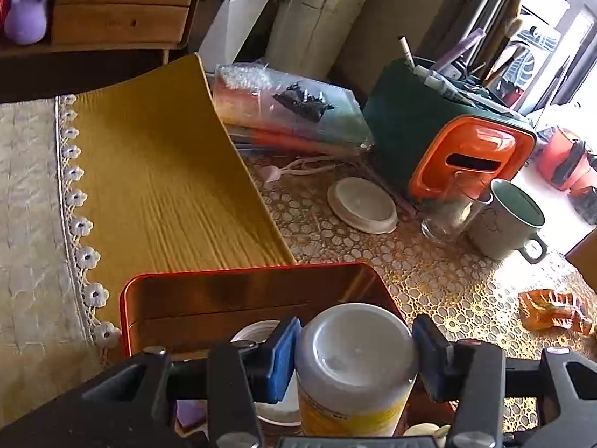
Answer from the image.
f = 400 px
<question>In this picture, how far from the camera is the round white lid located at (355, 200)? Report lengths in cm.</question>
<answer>45cm, roughly.</answer>
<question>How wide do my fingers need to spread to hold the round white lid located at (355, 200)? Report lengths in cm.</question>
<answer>It's about 8cm across.</answer>
